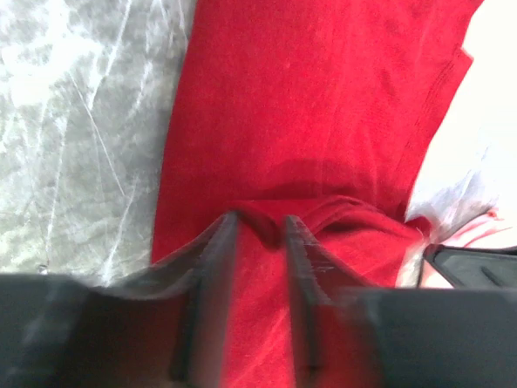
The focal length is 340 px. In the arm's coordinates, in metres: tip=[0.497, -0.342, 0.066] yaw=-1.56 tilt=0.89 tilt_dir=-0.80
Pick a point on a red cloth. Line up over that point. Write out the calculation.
Red cloth: pixel (323, 74)
Where the gripper would land: (211, 196)
Offset right in the image ≈ 0.076 m
Offset up in the image ≈ 0.061 m
Image right, in the arm's axes = (cos(yaw), sin(yaw)) = (cos(-1.56), sin(-1.56)) = (0.011, -1.000)
Image up, in the arm's axes = (-sin(yaw), cos(yaw)) = (1.000, 0.011)
Move = offset right * image right + offset up * image up = 0.076 * (0.011, -1.000) + 0.061 * (1.000, 0.011) = (0.062, -0.075) m
Target = tip + move = (0.497, -0.342) + (0.062, -0.075) = (0.559, -0.417) m
Length of the move = sqrt(0.062^2 + (-0.075)^2) = 0.097 m
Already lined up (within 0.02 m)? 0.097 >= 0.02, so no
